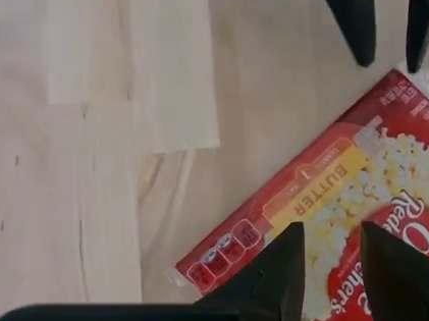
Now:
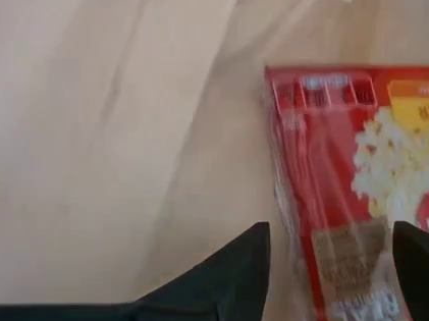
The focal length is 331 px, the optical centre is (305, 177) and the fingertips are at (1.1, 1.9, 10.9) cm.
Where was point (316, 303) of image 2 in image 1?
out of view
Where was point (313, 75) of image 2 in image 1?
[207, 251]
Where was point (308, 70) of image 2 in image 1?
[202, 249]
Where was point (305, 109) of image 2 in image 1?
[215, 278]
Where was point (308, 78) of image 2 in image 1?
[205, 256]
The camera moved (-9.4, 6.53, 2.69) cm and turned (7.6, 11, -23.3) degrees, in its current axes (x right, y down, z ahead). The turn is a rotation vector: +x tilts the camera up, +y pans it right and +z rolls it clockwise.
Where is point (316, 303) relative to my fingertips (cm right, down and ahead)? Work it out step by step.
Match in image 1: out of view, so can't triangulate
Depth by eye ≈ 10.0 cm
Right of the camera = (x - centre x) * depth / focal length = (316 - 305) * 10.0 / 331 = 0.3 cm
Down from the camera = (y - centre y) * depth / focal length = (303 - 177) * 10.0 / 331 = 3.8 cm
From the fingertips = (right, down, depth) - fingertips = (0.3, 3.8, 10.0) - (1.1, 1.9, 10.9) = (-0.8, 1.9, -0.9) cm
Between the fingers? maybe
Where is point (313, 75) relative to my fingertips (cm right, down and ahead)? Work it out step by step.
Match in image 1: (207, 251)
Lens distortion: small
With the camera's turn undone = (207, 251) rotated by (-7.6, -11, 23.3) degrees = (95, 241)
Shift in x = 95 - 313 = -218 px
Pixels from centre = 95 - 305 = -210 px
Depth = (focal length * move right - pixels from centre * move ahead) / shift = (331 * (-9.4) - (-210) * 2.69) / (-218) = (-3111.4 - (-564.9)) / (-218) = -2546.5 / (-218) = 11.7 cm
Right of the camera = (x - centre x) * depth / focal length = (313 - 305) * 11.7 / 331 = 0.3 cm
Down from the camera = (y - centre y) * depth / focal length = (75 - 177) * 11.7 / 331 = -3.6 cm
From the fingertips = (right, down, depth) - fingertips = (0.3, -3.6, 11.7) - (1.1, 1.9, 10.9) = (-0.8, -5.5, 0.8) cm
Between the fingers? no
